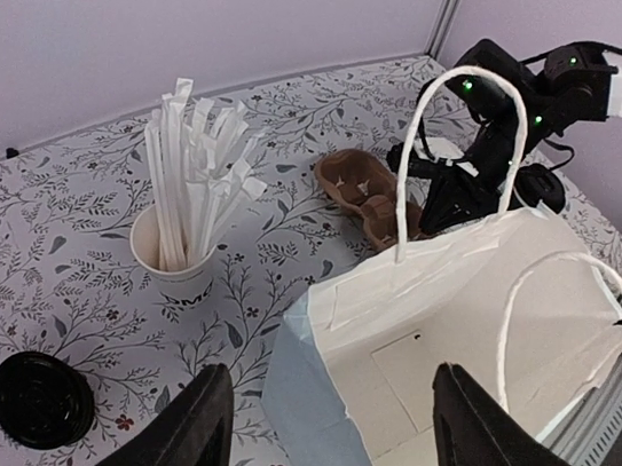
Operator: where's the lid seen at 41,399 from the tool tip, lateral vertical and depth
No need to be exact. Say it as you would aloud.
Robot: left by twenty-six centimetres, down by nineteen centimetres, forward by eight centimetres
